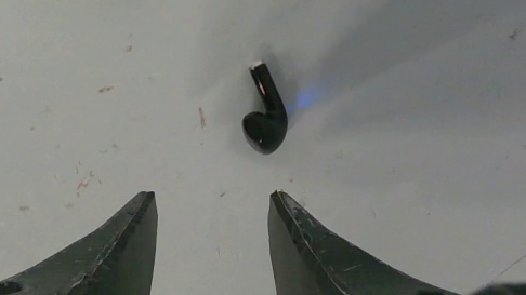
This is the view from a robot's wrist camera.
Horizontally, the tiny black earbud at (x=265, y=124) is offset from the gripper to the right.
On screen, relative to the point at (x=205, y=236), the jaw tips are higher.
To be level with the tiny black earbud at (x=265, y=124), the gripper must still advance 0.03 metres.
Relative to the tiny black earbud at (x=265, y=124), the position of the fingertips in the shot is lower.
